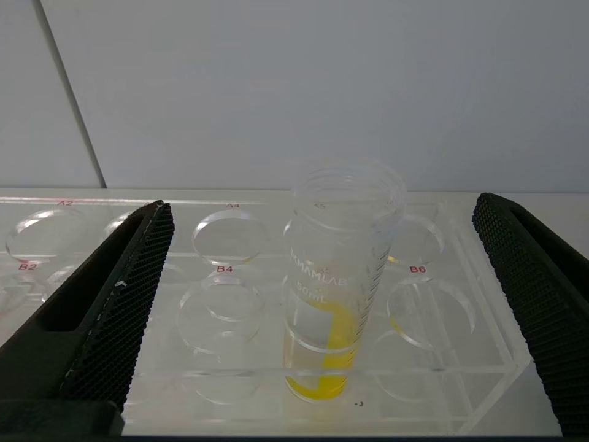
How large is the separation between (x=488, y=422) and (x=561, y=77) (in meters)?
0.211

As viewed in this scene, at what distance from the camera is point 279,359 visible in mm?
186

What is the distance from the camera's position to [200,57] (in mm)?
233

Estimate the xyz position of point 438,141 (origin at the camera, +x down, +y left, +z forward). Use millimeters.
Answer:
(-55, -100, 280)

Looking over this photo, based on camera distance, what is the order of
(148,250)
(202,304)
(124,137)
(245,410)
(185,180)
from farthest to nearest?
(185,180), (124,137), (202,304), (245,410), (148,250)

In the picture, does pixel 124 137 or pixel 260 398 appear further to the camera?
pixel 124 137

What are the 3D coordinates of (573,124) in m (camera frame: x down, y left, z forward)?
(-0.066, -0.191, 0.274)

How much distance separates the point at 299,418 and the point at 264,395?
0.060 feet

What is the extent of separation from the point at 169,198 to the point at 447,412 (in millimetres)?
218

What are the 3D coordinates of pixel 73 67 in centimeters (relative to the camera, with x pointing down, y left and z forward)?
(-9.0, 13.0, 23.4)

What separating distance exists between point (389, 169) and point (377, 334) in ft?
0.439

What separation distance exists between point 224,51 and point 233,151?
6.8cm

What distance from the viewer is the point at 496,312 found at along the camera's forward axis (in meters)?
0.225

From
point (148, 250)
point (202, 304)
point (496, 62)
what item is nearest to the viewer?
point (148, 250)

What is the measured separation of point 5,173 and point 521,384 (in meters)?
0.351

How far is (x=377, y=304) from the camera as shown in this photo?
221 millimetres

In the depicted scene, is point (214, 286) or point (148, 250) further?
point (214, 286)

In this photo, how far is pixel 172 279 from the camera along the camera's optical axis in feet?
0.728

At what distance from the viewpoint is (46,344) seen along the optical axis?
2.85 inches

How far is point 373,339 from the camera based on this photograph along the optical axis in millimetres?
203

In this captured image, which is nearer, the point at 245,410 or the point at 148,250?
the point at 148,250

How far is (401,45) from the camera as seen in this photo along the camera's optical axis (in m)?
0.234

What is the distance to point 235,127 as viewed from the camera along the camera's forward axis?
0.266 m
